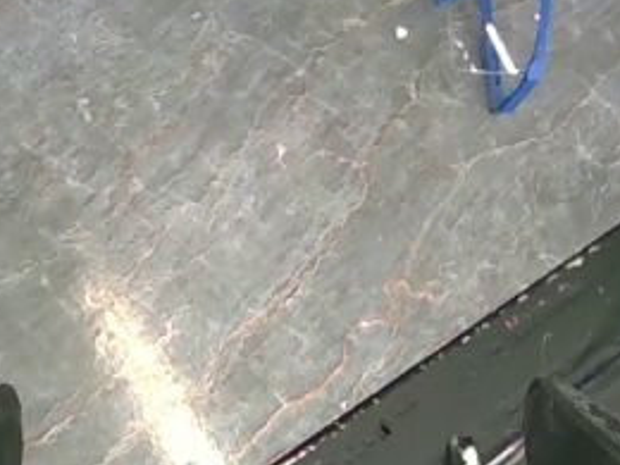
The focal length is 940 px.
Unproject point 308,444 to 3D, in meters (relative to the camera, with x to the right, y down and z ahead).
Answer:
(-0.001, 0.099, 0.431)

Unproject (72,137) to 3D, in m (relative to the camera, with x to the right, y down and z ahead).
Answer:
(-0.102, -0.041, 0.401)

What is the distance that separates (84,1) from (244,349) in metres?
0.170

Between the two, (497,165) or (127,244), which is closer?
(127,244)

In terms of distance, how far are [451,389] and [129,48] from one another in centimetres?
22.7

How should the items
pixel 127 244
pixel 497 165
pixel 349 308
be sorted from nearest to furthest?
pixel 127 244 → pixel 349 308 → pixel 497 165

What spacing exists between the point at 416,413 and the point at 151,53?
213 millimetres

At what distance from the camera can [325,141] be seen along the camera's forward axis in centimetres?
45.9

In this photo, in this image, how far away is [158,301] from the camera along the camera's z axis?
0.407 m

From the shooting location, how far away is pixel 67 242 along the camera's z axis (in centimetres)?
39.3

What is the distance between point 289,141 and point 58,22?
0.119m

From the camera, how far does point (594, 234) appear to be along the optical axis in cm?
53.1

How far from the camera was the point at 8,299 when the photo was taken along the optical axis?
1.239 ft

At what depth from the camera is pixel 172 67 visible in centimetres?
42.8

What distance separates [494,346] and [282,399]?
0.406 ft

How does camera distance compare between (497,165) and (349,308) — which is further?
(497,165)

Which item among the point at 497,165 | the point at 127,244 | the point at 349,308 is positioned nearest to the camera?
the point at 127,244

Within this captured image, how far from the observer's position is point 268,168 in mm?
442

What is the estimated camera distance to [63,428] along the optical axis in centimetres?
37.9

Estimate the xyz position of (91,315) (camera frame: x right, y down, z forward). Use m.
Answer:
(-0.093, 0.036, 0.392)

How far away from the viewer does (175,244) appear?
0.415 metres

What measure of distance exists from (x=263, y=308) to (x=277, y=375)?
3.1 cm
